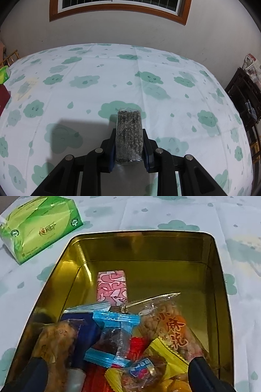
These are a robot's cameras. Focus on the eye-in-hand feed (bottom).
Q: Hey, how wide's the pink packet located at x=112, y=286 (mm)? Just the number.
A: 32
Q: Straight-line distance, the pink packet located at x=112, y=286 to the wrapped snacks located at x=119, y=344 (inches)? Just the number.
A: 2.9
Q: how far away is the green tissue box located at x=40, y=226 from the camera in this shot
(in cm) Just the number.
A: 32.5
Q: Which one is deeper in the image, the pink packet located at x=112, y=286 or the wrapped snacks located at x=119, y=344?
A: pink packet
